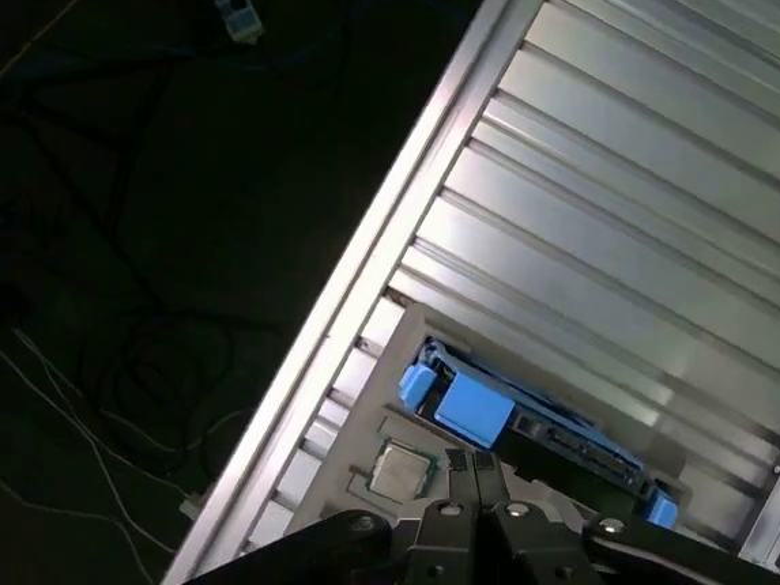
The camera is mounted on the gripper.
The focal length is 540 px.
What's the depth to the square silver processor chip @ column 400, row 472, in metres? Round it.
0.35 metres
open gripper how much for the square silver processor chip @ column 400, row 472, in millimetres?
36 millimetres
